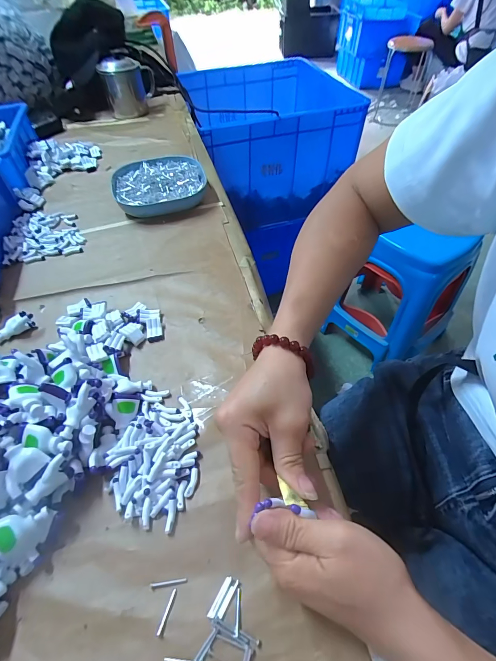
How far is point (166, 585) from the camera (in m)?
0.23
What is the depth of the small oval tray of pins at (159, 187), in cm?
54.5
